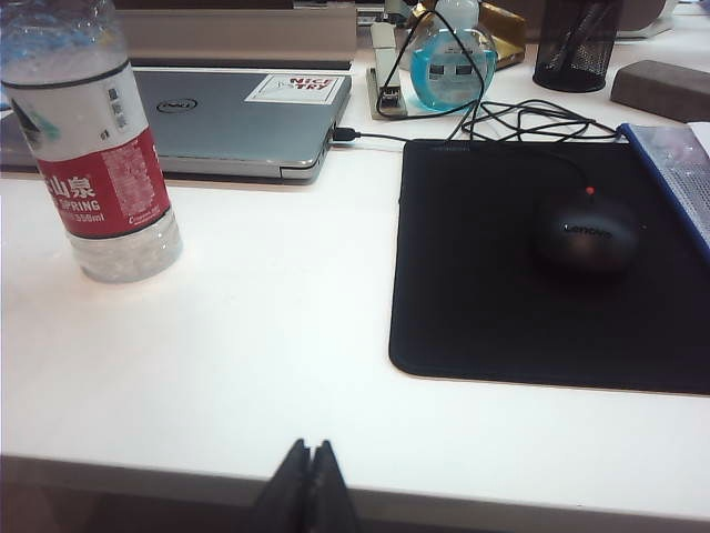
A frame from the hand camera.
Compared with the point at 418,412, is the point at 11,214 farther from the camera?
=> yes
Determine whether the point at 149,503 is positioned at a distance of less than 20 in from the camera.
=> yes
Which is the more faraway one, the point at 58,411 or the point at 260,204?
=> The more distant is the point at 260,204.
Not the pixel distance, the real one: how far is the point at 260,204 from the point at 58,411? Measure in inches.
=> It's about 7.9 in.
What distance is the point at 393,347 from the camera at? Measure in inches.
=> Approximately 10.5 in.
